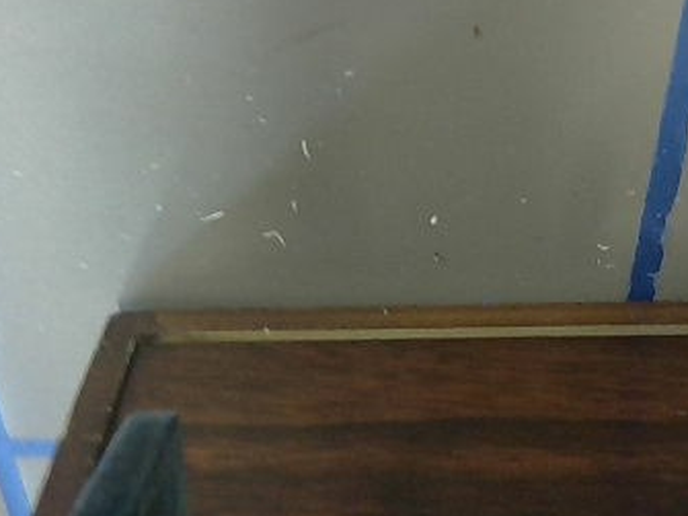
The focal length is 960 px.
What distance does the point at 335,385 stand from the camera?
0.301 m

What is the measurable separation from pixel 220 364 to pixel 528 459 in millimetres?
100

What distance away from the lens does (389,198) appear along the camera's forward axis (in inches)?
11.84

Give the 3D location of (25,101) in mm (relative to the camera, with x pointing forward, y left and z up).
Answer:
(288, 94, 46)

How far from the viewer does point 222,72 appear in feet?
0.909

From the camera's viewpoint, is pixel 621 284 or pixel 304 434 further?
pixel 621 284

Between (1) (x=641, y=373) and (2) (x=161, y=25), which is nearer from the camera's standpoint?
(2) (x=161, y=25)

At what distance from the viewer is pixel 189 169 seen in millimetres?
299

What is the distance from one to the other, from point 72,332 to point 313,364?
0.093 meters

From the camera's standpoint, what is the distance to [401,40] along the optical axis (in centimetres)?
26.7

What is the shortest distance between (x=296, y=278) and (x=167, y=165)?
5.8 cm

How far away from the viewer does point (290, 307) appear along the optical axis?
13.02 inches

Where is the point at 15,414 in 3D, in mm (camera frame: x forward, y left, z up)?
(375, 123, -58)

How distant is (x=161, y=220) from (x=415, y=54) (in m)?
0.101

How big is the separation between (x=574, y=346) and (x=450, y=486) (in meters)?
0.068

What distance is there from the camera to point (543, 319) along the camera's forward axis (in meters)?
0.317

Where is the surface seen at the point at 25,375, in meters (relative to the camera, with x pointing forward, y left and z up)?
(0.361, 0.115, -0.042)

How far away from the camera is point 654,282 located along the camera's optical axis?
0.315 meters

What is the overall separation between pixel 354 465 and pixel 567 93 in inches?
4.84

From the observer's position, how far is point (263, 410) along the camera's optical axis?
0.968 ft

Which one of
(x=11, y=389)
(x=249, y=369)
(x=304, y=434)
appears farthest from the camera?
(x=11, y=389)

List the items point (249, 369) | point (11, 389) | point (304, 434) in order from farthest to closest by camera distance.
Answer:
point (11, 389) > point (249, 369) > point (304, 434)

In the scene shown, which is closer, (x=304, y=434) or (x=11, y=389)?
(x=304, y=434)
